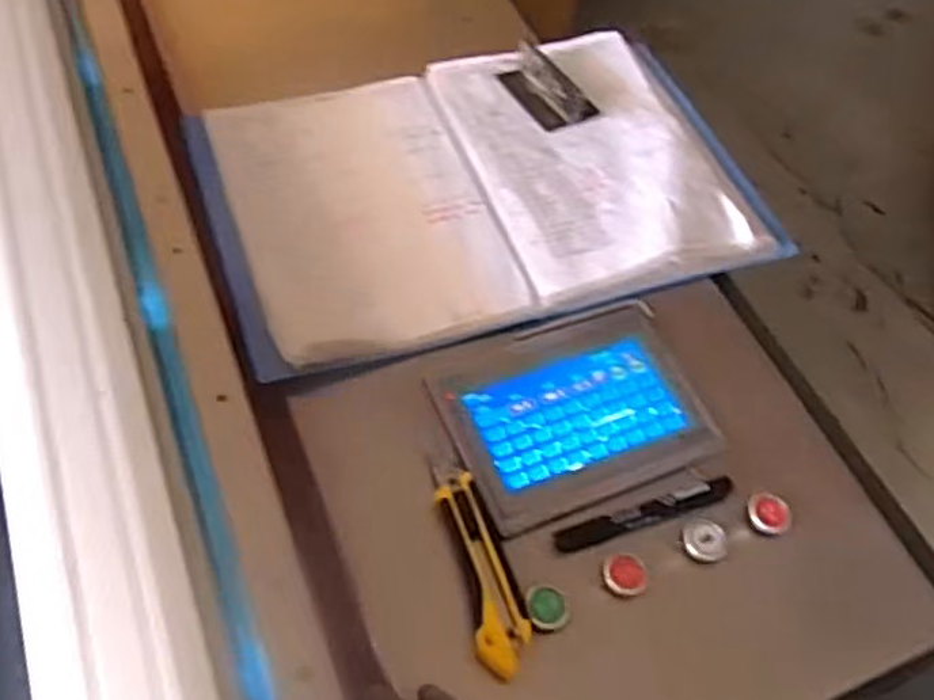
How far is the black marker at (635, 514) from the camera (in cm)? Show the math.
Edge pixels: (554, 546), (733, 484)
Actual size parallel to the image plane: about 13.6 cm
Size in pixels = sqrt((733 - 554)^2 + (546 - 484)^2) = 189 px
Focal length: about 840 px
Depth = focal length * actual size / size in pixels = 840 * 13.6 / 189 = 60.4 cm
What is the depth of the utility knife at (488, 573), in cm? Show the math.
Edge pixels: (458, 469), (513, 678)
Actual size parallel to the image plane: about 14.6 cm
Size in pixels = sqrt((513 - 458)^2 + (678 - 469)^2) = 216 px
Depth = focal length * actual size / size in pixels = 840 * 14.6 / 216 = 56.8 cm
